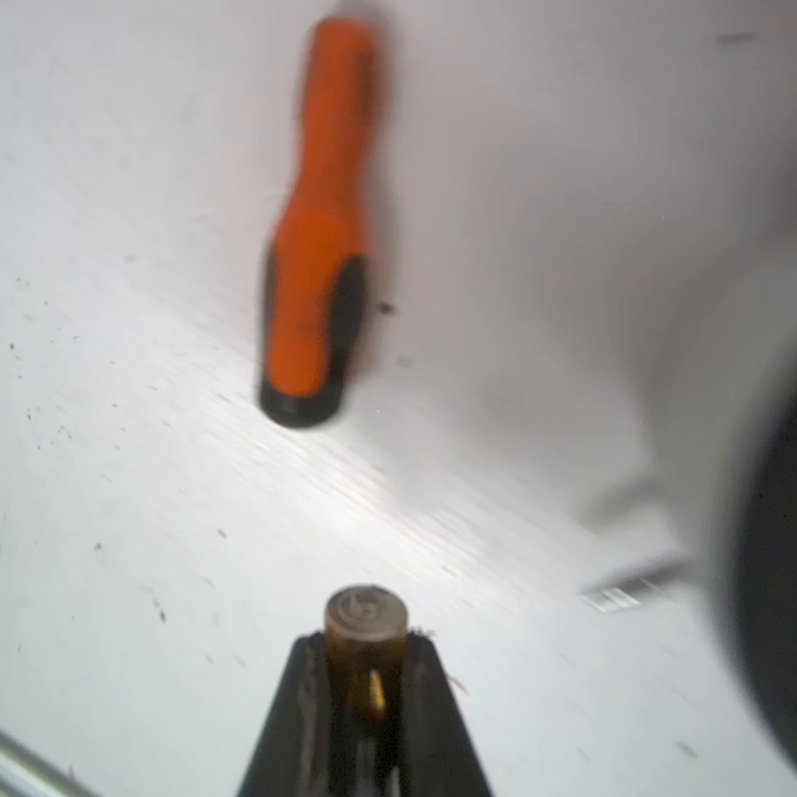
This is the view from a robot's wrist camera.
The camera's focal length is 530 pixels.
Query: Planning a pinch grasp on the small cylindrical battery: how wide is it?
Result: 1.1 cm
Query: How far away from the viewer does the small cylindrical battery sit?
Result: 7.9 cm
